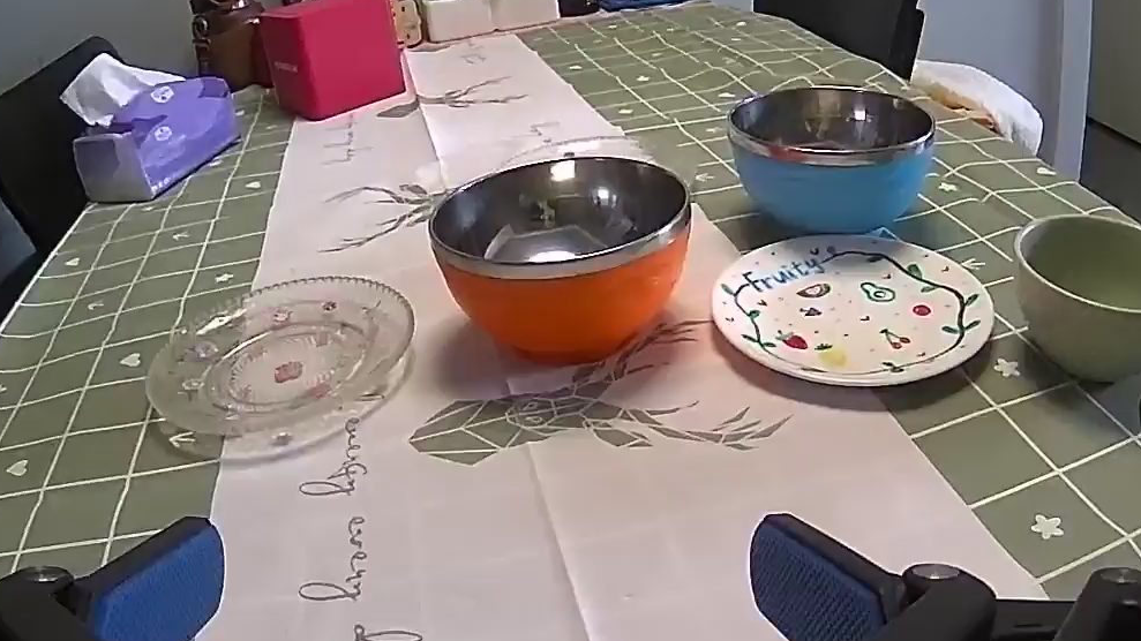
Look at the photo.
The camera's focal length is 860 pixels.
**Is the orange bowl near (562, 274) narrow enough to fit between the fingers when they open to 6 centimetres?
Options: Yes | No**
No

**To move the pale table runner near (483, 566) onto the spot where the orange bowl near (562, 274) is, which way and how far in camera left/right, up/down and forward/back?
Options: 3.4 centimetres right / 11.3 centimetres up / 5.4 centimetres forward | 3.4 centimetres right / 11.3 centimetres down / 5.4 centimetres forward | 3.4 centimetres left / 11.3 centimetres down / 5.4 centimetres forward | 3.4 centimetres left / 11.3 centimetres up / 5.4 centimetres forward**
3.4 centimetres right / 11.3 centimetres up / 5.4 centimetres forward

